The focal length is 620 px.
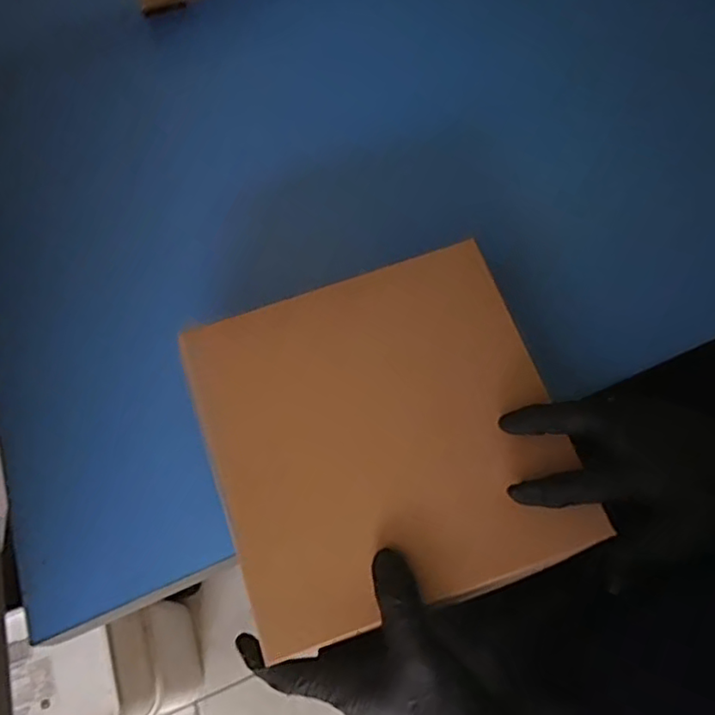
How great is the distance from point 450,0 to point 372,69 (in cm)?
9.4

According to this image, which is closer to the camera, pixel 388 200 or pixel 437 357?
pixel 437 357

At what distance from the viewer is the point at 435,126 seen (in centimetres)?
57.3

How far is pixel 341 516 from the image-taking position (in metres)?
0.387

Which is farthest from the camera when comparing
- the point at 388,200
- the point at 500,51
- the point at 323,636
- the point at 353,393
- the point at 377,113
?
the point at 388,200

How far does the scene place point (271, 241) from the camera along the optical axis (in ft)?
2.446

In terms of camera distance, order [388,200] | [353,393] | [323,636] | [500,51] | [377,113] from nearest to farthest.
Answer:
[323,636] < [353,393] < [500,51] < [377,113] < [388,200]

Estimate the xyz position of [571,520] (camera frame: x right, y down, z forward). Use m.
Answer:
(0.129, 0.098, 0.372)

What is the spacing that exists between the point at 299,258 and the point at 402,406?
38.8 cm

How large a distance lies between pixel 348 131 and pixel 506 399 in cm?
36.2

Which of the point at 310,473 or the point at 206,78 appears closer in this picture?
the point at 310,473

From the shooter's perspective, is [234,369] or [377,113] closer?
[234,369]

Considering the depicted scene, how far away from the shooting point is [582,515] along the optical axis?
0.371 metres

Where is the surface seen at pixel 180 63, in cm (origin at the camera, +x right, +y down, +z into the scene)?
(-18.6, -30.8, 64.7)

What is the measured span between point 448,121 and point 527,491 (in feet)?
1.151

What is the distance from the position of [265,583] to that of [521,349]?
22.0cm

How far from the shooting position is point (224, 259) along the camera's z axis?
0.761 meters

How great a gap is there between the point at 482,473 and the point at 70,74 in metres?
0.600

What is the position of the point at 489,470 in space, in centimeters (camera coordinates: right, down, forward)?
(8.2, 7.0, 38.4)

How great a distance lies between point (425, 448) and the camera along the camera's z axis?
0.395 meters

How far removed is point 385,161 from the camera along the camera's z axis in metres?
0.634

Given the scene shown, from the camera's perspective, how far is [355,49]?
60.6 centimetres

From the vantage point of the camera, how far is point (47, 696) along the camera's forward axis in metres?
0.774
